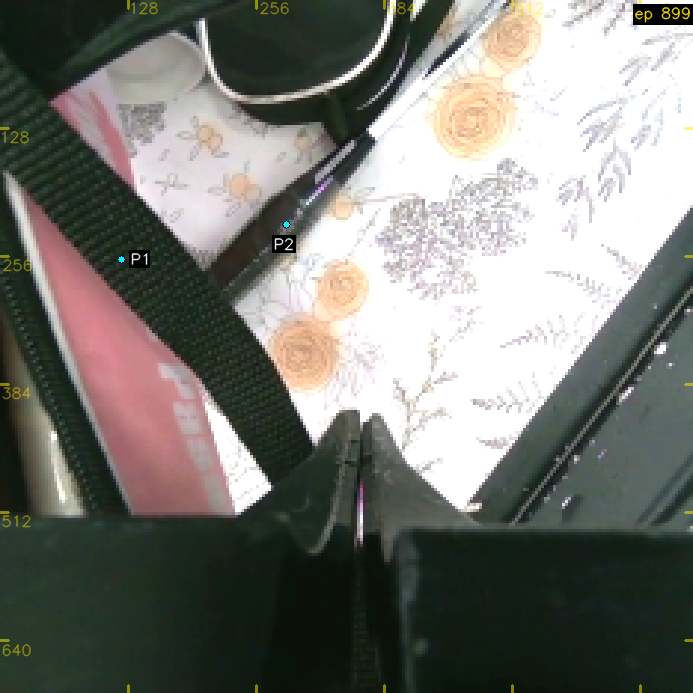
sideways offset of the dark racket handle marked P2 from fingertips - 0.039 m left
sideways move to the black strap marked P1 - 0.048 m left
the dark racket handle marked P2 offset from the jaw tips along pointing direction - 0.144 m
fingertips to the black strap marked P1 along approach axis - 0.006 m
